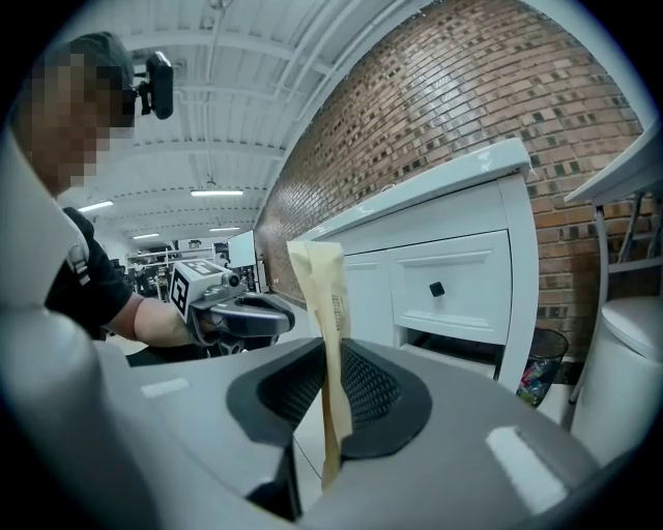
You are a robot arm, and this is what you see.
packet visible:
True
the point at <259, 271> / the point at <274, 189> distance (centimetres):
204
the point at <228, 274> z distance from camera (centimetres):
21
